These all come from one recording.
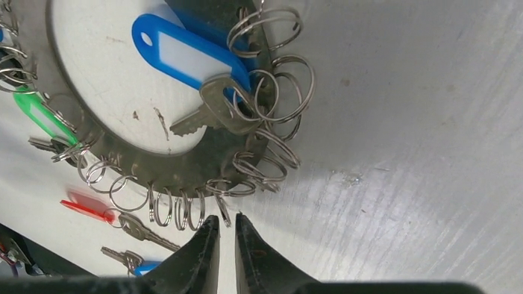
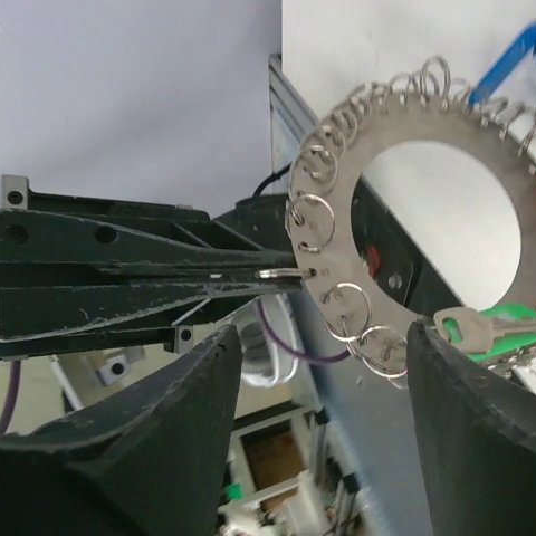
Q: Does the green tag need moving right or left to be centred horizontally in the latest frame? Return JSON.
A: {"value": "left"}
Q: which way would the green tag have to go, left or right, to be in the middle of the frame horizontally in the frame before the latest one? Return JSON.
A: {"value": "right"}
